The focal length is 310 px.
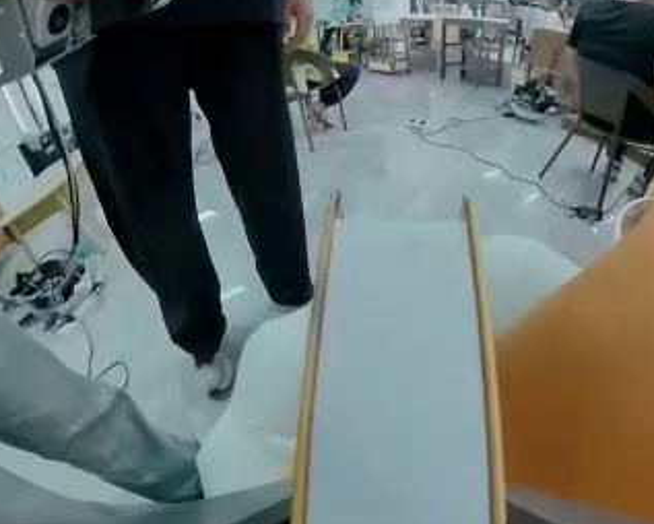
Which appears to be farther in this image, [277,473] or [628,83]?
[628,83]

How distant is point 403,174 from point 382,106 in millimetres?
1384

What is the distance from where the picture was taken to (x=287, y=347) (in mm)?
507

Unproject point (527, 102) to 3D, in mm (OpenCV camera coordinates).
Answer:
(1563, -1413, 2200)

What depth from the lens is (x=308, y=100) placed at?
2112mm

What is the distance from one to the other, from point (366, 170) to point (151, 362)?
1.38m

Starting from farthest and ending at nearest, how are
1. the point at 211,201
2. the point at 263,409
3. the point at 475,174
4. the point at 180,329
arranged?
the point at 211,201
the point at 475,174
the point at 180,329
the point at 263,409

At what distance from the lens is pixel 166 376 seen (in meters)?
0.92

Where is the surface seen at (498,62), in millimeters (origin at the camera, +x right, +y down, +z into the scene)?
(1732, -2291, 2939)

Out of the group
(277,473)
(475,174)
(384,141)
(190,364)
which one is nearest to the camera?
(277,473)

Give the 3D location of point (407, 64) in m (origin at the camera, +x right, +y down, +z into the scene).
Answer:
(0.953, -2.687, 3.921)

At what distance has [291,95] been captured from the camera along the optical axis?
201.0 centimetres

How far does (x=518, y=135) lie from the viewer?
1929 mm

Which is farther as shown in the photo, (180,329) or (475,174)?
(475,174)

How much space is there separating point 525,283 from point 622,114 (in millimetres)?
1263

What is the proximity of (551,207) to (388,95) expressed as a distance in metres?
2.26

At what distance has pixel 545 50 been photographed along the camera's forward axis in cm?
212.4

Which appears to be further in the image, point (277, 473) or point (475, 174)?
point (475, 174)

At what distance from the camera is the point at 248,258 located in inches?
51.11

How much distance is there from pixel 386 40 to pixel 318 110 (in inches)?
113.23

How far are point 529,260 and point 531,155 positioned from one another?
1.76 metres

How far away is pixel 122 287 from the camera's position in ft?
4.36

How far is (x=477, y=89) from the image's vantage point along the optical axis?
2.96 metres
